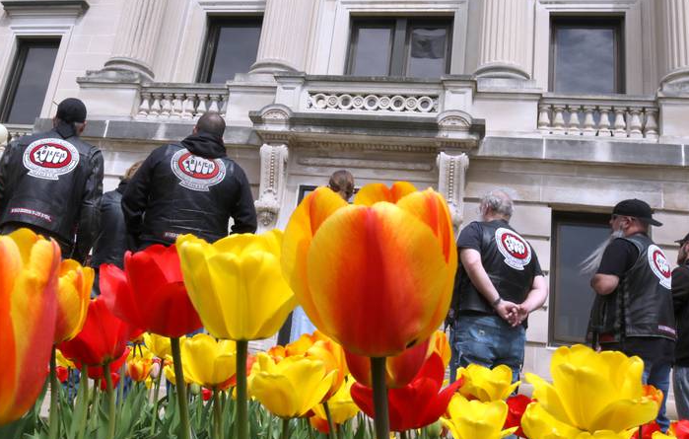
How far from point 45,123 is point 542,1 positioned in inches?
436

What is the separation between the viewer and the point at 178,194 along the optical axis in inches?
144

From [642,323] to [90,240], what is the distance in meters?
4.05

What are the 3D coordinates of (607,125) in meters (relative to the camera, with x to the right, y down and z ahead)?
(4.53, -1.61, 9.76)

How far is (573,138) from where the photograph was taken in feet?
31.3

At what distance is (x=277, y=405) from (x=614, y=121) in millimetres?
10419

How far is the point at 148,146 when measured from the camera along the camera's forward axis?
11.0 meters

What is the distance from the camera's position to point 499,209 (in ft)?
14.3

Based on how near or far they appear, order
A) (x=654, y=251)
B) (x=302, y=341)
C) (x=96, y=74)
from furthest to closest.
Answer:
(x=96, y=74)
(x=654, y=251)
(x=302, y=341)

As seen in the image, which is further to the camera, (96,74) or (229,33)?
(229,33)

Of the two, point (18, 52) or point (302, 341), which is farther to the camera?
point (18, 52)

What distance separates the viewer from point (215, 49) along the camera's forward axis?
14.4 m

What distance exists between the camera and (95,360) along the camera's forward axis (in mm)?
1050

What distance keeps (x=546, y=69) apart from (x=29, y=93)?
12893 mm

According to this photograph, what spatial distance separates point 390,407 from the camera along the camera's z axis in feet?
2.71

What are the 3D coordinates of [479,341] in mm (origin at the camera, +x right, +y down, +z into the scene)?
(931, 842, 3934)

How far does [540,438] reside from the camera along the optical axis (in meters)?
1.00

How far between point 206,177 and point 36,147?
47.2 inches

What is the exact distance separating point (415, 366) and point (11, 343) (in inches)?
15.0

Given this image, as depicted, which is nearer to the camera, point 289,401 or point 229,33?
point 289,401

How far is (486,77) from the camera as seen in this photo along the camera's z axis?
10.4 meters

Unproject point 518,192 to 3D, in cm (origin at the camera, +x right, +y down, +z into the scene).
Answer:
(294, -45, 960)

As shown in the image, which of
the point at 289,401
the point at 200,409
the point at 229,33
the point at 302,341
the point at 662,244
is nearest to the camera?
the point at 289,401
